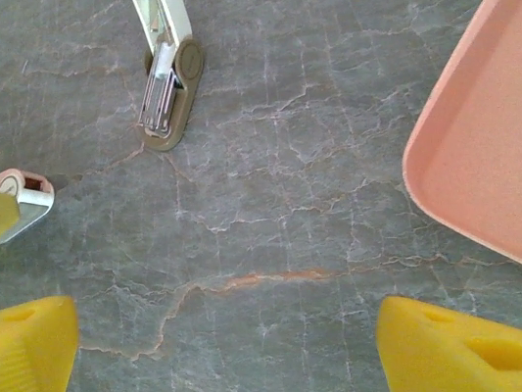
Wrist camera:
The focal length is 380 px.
Please check if the fingers are aligned to the salmon-pink tray at [487, 135] within 47 mm. Return a boolean. false
How much further along its pointing direction must the tool tip go to reach the level of the salmon-pink tray at [487, 135]? The fingertips would come level with the salmon-pink tray at [487, 135] after a forward move of 84 mm.
